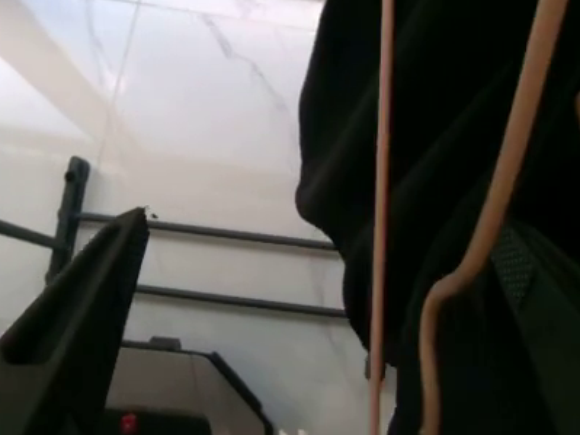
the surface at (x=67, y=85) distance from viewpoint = 109.3 cm
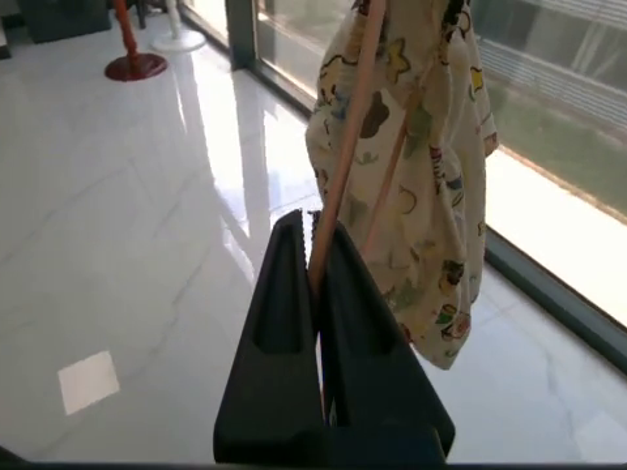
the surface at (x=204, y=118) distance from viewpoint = 209.4 cm
